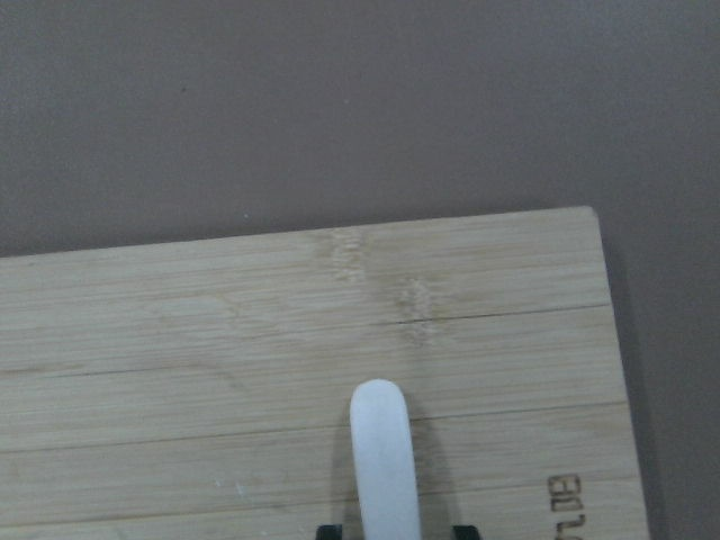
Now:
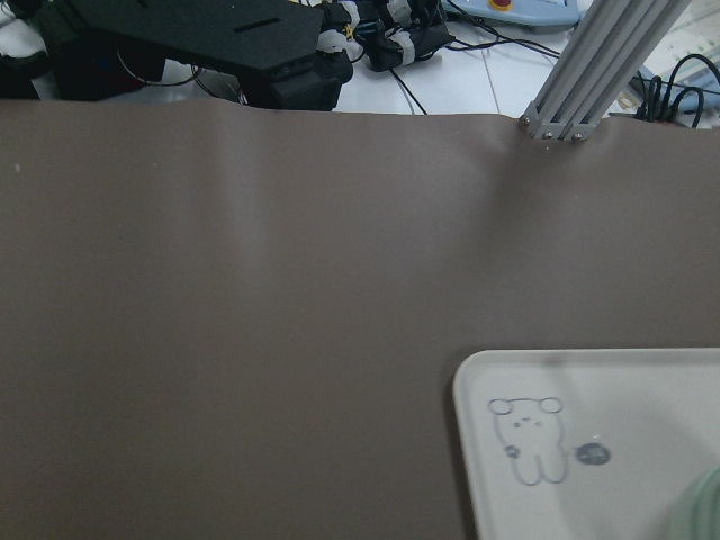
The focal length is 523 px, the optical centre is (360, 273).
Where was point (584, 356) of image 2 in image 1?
out of view
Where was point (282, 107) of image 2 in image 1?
out of view
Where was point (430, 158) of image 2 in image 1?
out of view
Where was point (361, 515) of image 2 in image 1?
out of view
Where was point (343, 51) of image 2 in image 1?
out of view
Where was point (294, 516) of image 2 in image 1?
out of view
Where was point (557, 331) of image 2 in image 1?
out of view
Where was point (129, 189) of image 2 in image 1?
out of view
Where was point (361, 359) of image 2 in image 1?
out of view
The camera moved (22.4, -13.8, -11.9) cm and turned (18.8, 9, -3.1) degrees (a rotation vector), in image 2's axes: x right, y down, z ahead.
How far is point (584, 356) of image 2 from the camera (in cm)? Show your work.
Same point in image 1: out of view, so can't triangulate
Estimated depth ~ 42.8 cm
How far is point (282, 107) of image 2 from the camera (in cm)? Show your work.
Same point in image 1: out of view, so can't triangulate
Estimated depth ~ 51.0 cm
